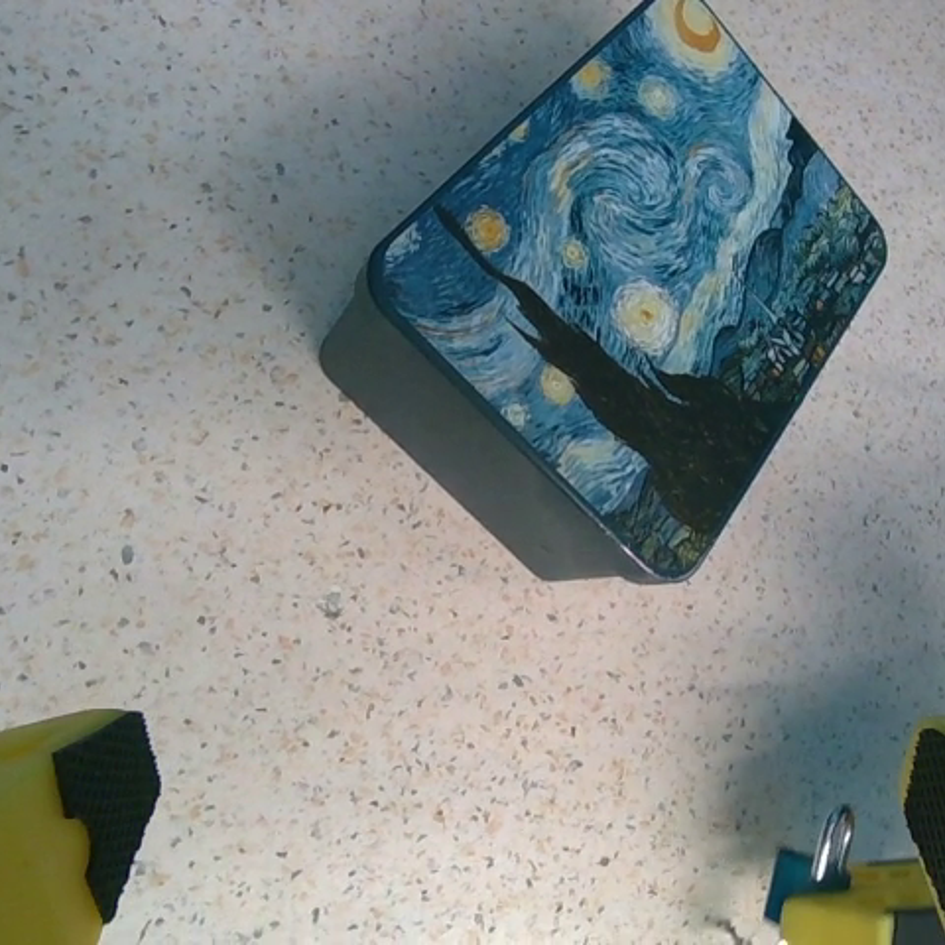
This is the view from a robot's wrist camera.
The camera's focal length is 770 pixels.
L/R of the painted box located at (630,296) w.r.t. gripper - Right
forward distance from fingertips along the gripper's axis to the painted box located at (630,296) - 16.3 centimeters
